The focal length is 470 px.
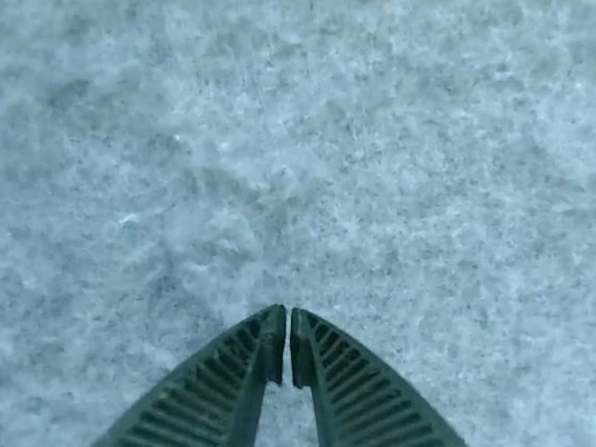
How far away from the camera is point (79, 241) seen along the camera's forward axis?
0.146 meters

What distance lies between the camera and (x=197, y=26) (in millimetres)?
154

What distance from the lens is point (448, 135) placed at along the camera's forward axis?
0.141 meters

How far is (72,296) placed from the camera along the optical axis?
0.470ft

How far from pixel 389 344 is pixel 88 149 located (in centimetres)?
10.8

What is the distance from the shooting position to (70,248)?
14.6 cm

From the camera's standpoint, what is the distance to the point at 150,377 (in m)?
0.137

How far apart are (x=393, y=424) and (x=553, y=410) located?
68 millimetres

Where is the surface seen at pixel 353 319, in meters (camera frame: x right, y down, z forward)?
(0.016, 0.027, 0.135)

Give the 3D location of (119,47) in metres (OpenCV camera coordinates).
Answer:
(-0.057, -0.056, 0.155)

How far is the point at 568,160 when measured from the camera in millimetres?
136

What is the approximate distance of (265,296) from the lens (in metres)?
0.138

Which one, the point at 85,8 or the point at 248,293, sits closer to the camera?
the point at 248,293

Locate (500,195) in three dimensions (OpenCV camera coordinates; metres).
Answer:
(0.059, -0.008, 0.137)

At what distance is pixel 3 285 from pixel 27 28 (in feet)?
0.272

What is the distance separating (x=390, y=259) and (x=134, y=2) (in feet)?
0.380

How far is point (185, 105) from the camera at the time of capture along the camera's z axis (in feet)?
0.491

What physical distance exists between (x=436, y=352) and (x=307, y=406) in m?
0.039

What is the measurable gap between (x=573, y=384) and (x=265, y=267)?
92mm
